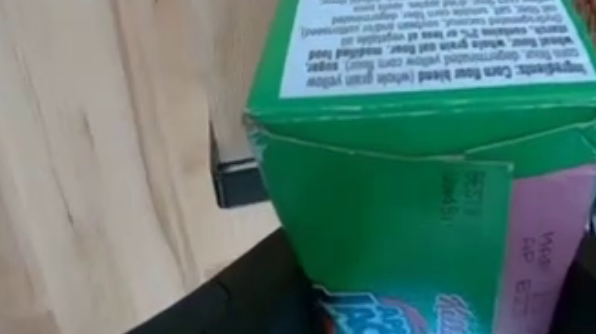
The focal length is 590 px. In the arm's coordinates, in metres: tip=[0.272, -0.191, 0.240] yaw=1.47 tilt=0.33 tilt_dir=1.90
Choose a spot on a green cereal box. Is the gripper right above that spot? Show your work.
Green cereal box: pixel (432, 110)
Going straight down, the gripper lands at: (426, 231)
Offset right in the picture ≈ -0.016 m
Offset up in the picture ≈ 0.031 m
Picture right, in the arm's axes = (cos(yaw), sin(yaw)) = (cos(1.47), sin(1.47)) = (0.101, 0.995)
Picture up, in the arm's axes = (-sin(yaw), cos(yaw)) = (-0.995, 0.101)
Move = offset right × picture right + offset up × picture up = -0.016 × (0.101, 0.995) + 0.031 × (-0.995, 0.101) = (-0.032, -0.013) m
Target = tip + move = (0.272, -0.191) + (-0.032, -0.013) = (0.240, -0.204) m
Distance to move = √((-0.032)² + (-0.013)²) = 0.035 m
Lined up (within 0.02 m)? 0.035 ≥ 0.02, so no
